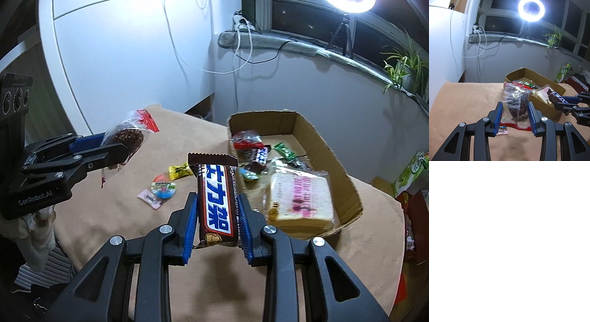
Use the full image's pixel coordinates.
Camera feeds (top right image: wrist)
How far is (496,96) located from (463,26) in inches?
23.65

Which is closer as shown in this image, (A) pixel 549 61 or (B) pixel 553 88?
(B) pixel 553 88

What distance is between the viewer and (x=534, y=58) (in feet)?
2.554

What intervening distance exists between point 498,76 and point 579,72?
1278mm

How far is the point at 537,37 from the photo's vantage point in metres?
1.351

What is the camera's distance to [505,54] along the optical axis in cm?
71.7

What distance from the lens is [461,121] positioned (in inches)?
7.88

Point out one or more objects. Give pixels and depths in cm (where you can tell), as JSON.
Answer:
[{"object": "lit ring light", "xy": [531, 8]}, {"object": "potted plant", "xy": [553, 36], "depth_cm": 64.6}]

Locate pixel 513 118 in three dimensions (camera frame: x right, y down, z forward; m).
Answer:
(0.005, 0.053, 0.105)

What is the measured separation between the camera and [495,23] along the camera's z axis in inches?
44.53

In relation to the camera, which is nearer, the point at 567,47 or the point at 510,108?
the point at 510,108

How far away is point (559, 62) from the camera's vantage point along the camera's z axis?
842 mm

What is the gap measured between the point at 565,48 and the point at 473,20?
78.35 inches

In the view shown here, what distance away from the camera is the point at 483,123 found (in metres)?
0.070

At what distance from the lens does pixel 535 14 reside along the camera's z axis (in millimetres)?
564

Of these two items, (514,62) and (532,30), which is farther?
(532,30)

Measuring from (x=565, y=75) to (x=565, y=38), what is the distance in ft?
4.049

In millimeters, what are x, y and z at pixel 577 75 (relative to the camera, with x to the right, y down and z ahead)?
(982, -87, 882)
